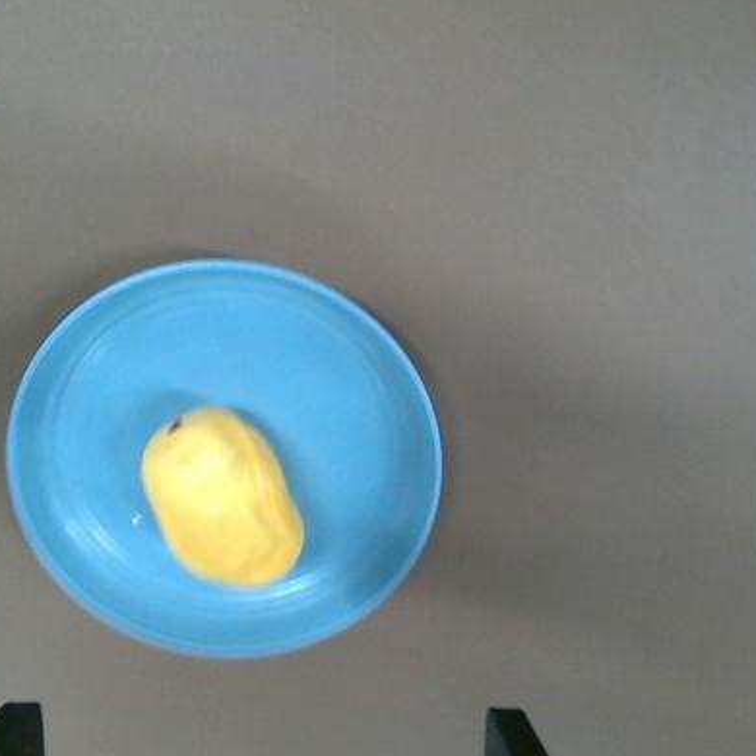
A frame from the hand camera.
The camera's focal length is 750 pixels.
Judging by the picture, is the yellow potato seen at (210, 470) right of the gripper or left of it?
left
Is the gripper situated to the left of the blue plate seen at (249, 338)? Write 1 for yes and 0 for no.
0
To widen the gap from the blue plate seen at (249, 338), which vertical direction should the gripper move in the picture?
down
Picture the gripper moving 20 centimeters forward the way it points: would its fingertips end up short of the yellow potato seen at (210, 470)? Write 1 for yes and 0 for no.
0
